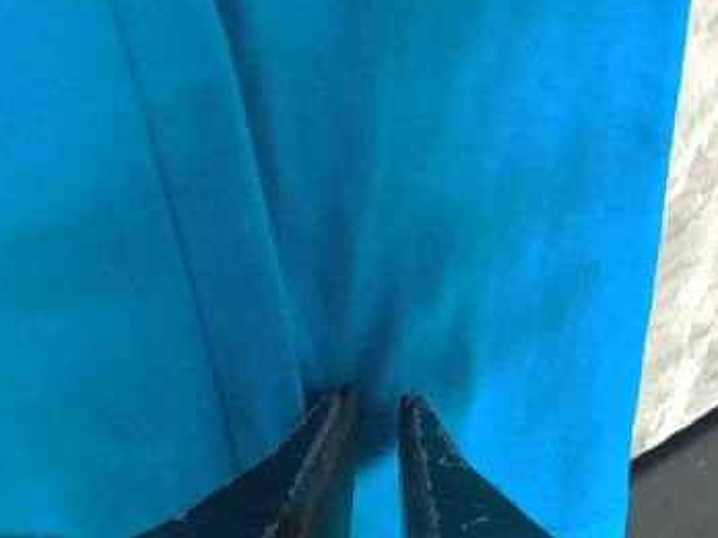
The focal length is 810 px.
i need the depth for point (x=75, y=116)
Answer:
It's 4.5 in away.
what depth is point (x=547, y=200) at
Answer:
Somewhere near 5.9 in.
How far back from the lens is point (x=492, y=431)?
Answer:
I'd say 6.6 in.
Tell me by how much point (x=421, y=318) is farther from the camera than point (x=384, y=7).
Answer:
Depth difference is 0.9 in.
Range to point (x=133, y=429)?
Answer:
5.3 in, roughly.
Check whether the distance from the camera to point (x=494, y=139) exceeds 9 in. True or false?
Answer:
False.
